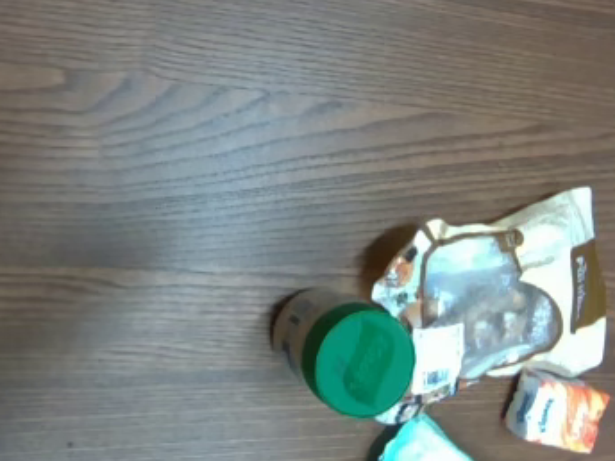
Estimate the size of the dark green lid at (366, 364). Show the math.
True size ≈ 6.8 cm
Opposite edges: (308, 335), (408, 385)
Size in pixels = sqrt((408 - 308)^2 + (385 - 335)^2) = 112 px
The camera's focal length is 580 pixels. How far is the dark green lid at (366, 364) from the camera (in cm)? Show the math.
Distance from the camera = focal length * true size / size in pixels = 580 * 6.8 / 112 = 35.2 cm
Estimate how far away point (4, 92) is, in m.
0.347
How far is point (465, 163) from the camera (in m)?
0.445
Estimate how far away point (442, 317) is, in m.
0.415
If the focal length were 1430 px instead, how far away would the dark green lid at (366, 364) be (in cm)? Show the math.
Distance from the camera = focal length * true size / size in pixels = 1430 * 6.8 / 112 = 86.8 cm
